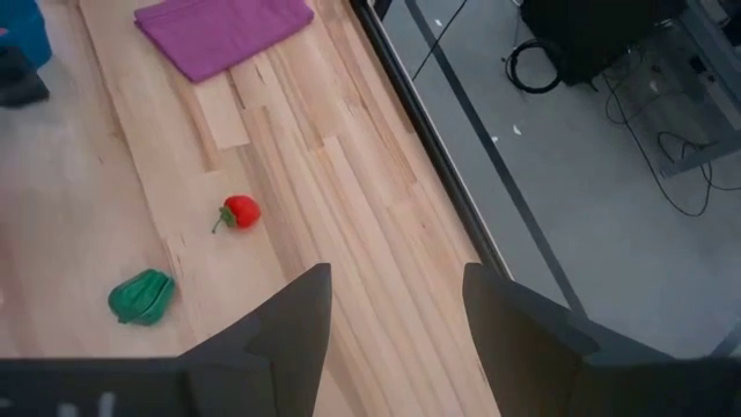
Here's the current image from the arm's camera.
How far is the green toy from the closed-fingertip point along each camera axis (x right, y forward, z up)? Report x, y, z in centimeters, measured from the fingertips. (-22.8, 24.7, -6.7)
